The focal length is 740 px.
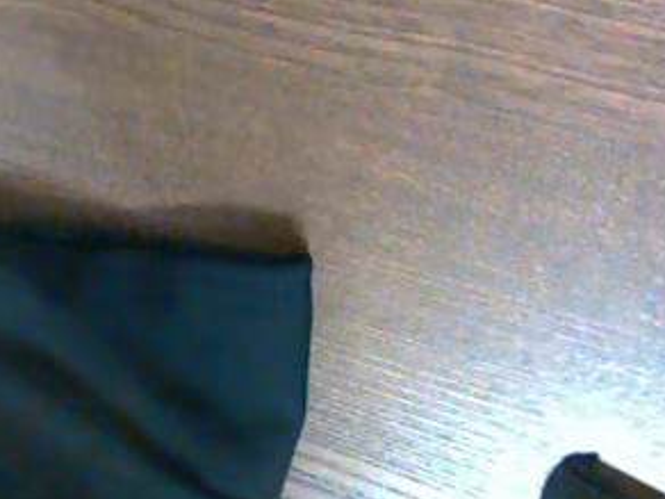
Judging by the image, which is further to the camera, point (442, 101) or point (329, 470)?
point (329, 470)

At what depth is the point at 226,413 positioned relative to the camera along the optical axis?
263mm

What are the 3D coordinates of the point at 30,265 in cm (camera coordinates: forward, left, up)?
(25.5, 10.9, -0.6)

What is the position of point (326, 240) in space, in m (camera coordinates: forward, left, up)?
(0.268, 0.003, 0.003)

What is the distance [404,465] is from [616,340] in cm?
8.5

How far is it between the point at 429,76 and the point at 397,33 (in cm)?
1.8

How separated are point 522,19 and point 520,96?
0.025 metres

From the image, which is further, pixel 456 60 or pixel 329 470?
pixel 329 470

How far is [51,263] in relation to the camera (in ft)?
0.840

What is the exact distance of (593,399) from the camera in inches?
10.81

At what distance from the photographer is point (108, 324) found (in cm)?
25.8

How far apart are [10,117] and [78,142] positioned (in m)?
0.029

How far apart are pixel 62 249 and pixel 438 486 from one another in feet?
0.535

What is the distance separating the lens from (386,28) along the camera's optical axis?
252 mm

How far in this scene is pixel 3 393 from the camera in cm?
25.8

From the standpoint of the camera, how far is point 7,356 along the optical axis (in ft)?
0.844

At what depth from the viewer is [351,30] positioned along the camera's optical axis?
25.3 centimetres

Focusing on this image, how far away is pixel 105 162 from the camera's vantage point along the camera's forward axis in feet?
0.876

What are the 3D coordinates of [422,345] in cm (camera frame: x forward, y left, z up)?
(27.4, -3.0, -3.4)

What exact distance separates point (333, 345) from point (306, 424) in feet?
0.110
